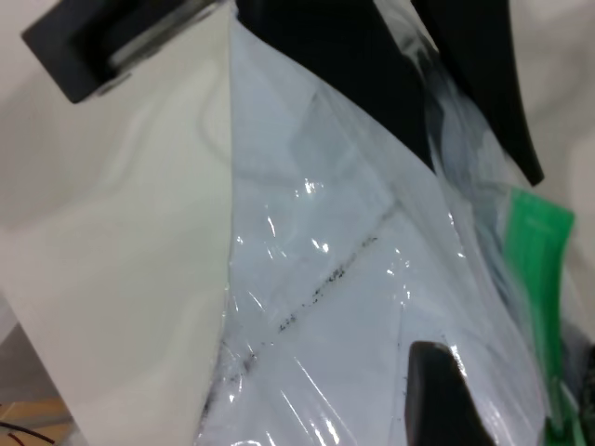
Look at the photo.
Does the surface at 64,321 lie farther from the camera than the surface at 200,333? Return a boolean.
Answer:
true
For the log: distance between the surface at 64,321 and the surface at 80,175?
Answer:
I'd say 9.9 centimeters.
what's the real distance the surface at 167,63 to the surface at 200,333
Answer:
That's roughly 17.5 centimeters.
